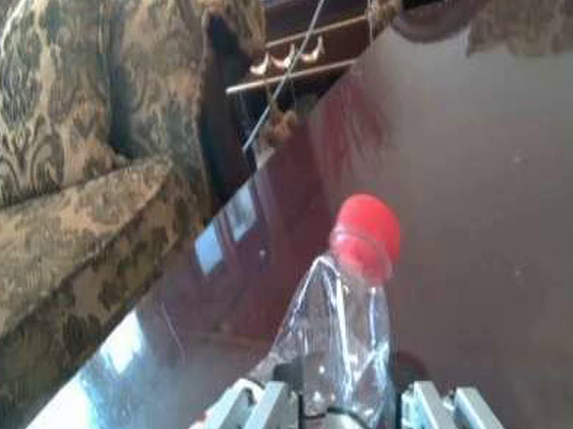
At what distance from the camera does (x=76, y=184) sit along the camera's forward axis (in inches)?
37.92

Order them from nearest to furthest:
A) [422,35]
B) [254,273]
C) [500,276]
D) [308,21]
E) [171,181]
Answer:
[500,276] < [254,273] < [422,35] < [171,181] < [308,21]

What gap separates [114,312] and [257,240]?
18.15 inches

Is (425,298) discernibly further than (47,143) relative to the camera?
No

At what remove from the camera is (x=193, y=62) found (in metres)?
0.93

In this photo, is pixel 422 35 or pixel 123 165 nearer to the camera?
pixel 422 35

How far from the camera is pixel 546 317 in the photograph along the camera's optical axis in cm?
21.8

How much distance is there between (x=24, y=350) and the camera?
662 mm

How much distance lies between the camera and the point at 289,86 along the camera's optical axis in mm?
1598

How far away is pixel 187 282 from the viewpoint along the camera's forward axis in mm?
378

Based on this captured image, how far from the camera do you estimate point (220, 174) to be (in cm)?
99.8

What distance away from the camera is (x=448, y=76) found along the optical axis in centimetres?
50.4

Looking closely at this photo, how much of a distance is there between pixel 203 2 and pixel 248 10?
17.8 centimetres

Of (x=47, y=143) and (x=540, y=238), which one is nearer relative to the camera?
(x=540, y=238)

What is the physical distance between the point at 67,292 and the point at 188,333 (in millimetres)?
461

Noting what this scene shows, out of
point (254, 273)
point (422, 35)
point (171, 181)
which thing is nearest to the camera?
point (254, 273)

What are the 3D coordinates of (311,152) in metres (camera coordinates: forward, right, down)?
(0.481, 0.026, -0.047)

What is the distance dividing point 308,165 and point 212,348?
0.20 metres

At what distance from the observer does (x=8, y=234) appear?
87.5 cm

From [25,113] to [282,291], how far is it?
0.90 m

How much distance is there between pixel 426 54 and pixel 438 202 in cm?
30.3

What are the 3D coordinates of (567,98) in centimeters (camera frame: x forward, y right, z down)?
(36.9, 22.7, -7.0)

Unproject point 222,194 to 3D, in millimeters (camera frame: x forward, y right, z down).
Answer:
(1010, -133, -31)
